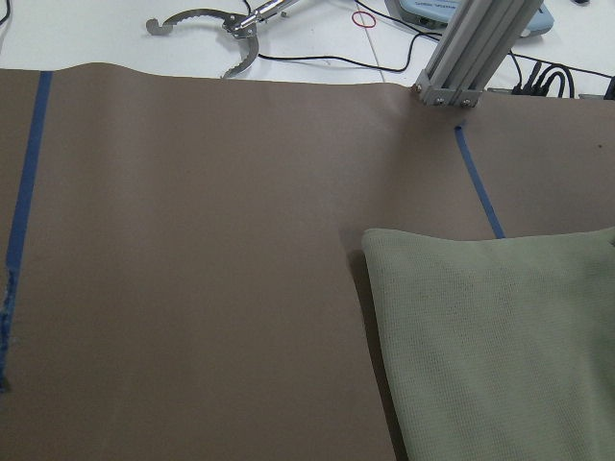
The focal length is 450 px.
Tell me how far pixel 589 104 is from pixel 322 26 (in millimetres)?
393

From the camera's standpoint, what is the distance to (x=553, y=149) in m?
0.495

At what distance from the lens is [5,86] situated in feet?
1.258

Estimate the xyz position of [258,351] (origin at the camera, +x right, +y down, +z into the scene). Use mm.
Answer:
(-34, 83, 314)

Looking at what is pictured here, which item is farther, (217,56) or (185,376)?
(217,56)

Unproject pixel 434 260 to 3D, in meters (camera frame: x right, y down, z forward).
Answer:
(0.108, 0.024, 0.381)

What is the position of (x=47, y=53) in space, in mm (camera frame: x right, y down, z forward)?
(-324, -224, 554)

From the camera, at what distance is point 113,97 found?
0.402 metres

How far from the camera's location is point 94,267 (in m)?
0.320

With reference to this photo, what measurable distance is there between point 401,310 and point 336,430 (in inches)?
4.06

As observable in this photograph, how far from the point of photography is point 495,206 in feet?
1.420

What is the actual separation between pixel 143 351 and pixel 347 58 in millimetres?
533

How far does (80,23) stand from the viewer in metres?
0.591

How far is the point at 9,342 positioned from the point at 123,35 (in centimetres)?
46.2

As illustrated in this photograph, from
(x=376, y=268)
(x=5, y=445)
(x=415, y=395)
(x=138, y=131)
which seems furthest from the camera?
(x=138, y=131)

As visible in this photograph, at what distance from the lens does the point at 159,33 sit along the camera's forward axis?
60.7cm

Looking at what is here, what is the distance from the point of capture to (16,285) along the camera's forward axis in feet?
0.992

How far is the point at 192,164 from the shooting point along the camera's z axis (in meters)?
0.384

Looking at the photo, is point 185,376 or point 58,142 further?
point 58,142

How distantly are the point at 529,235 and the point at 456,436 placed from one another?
209mm

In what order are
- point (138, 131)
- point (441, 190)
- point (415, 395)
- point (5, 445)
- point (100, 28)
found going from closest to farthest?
point (5, 445), point (415, 395), point (138, 131), point (441, 190), point (100, 28)

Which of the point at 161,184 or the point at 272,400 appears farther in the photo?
the point at 161,184

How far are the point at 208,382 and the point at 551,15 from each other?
2.812ft
